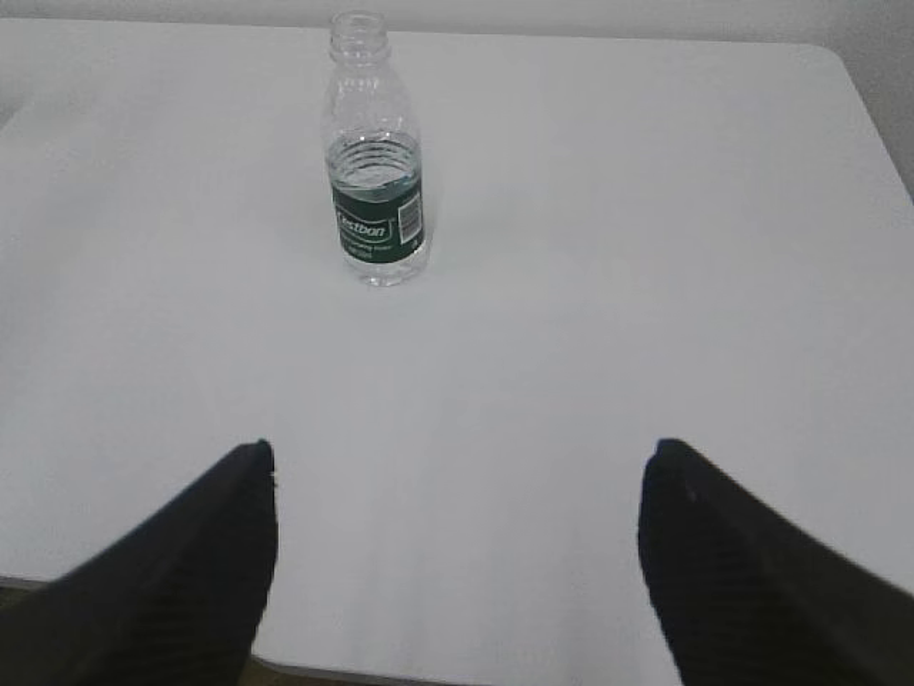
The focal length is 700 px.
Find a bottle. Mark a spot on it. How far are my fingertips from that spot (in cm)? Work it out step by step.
Where the fingertips would meet: pixel (453, 464), depth ≈ 12.1 cm
Bottle: pixel (374, 156), depth ≈ 40.6 cm
Forward = object depth - fingertip depth = 40.6 - 12.1 = 28.5 cm
Right of the fingertips ≈ -4.8 cm
Down from the fingertips ≈ -11.9 cm
Straight-line distance = sqrt(forward^2 + right^2 + down^2) = sqrt(28.5^2 + (-4.8)^2 + (-11.9)^2) = 31.3 cm
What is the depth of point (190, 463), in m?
0.389
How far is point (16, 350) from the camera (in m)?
0.438
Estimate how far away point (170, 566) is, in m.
0.081
